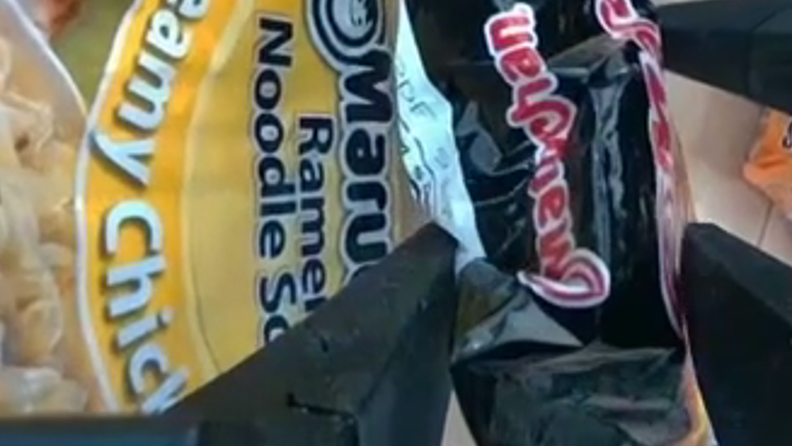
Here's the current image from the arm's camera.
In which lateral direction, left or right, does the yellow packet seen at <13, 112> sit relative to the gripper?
left

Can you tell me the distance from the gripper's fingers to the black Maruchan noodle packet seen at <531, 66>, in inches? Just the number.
1.1

